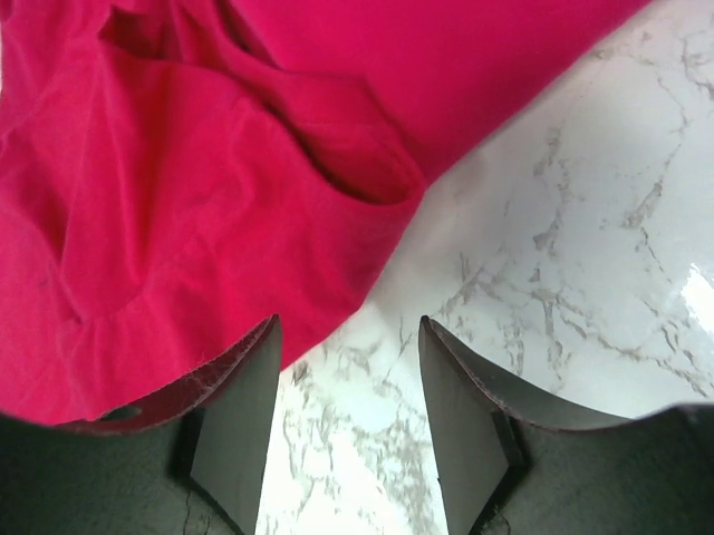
- the spot at (662, 202)-to-spot at (483, 301) depth gap: 1.1 inches.
- excess range of the spot at (406, 47) relative to the spot at (581, 420): 2.8 inches.
- distance from the spot at (406, 47) to the spot at (50, 237): 10.8 inches.
- deeper of the spot at (50, 237) and the spot at (357, 255): The spot at (50, 237).
- sensor-to-spot at (138, 89) distance: 8.4 inches.
- d(the spot at (483, 301), the spot at (662, 202)): 2.5 inches.
